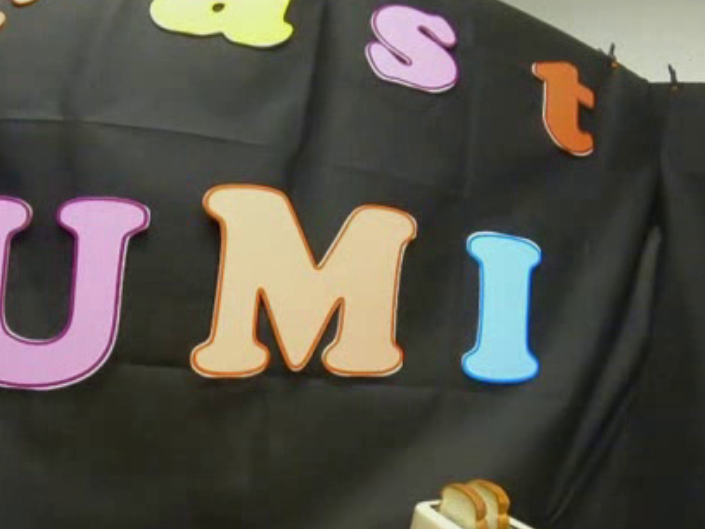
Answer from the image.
sensor-to-spot at (254, 452) distance (m) ... 0.706
nearer the camera, the spot at (140, 135) or the spot at (669, 178) ... spot at (140, 135)
front-most of the spot at (76, 522), the spot at (520, 384) ... spot at (76, 522)
camera range to the spot at (228, 120) (m) ... 0.754
